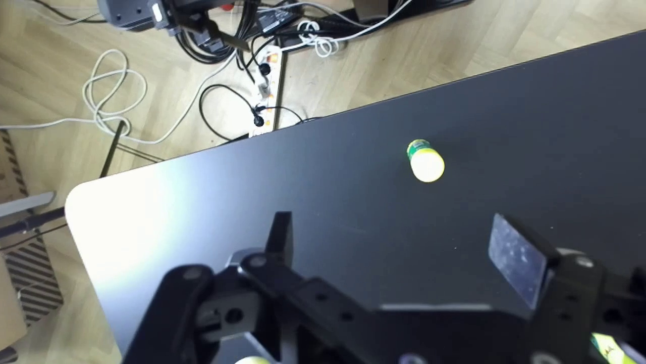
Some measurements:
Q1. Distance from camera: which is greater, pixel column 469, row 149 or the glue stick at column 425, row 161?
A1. pixel column 469, row 149

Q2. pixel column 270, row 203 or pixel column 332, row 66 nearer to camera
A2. pixel column 270, row 203

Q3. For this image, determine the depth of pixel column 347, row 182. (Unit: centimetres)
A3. 51

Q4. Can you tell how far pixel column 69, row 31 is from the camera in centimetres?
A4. 133

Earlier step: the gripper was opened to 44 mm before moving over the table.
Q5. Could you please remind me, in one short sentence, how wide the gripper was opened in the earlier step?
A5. The gripper was opened to 44 mm.

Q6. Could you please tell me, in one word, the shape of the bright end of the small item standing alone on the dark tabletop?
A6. Round

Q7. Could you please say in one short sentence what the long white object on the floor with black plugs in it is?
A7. It is a power strip.

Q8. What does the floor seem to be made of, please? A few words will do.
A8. Light wood or wood-look laminate

